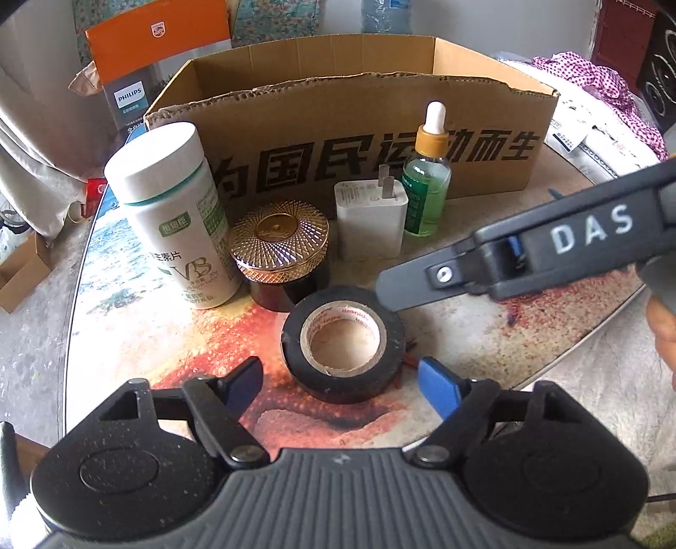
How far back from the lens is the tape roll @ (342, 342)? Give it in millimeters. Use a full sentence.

The tape roll @ (342, 342) lies at roughly 175 millimeters from the camera.

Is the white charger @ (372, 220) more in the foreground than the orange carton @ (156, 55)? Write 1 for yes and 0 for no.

1

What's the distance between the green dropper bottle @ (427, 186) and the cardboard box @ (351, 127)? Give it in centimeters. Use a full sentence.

The real-world distance between the green dropper bottle @ (427, 186) and the cardboard box @ (351, 127) is approximately 6.2 centimeters.

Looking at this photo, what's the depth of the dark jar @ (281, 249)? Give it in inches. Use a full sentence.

From the lens, the dark jar @ (281, 249) is about 6.4 inches away.

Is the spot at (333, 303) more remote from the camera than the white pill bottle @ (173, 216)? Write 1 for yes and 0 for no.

1

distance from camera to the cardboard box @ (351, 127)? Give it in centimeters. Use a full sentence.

Looking through the camera, the cardboard box @ (351, 127) is about 17.9 centimeters away.

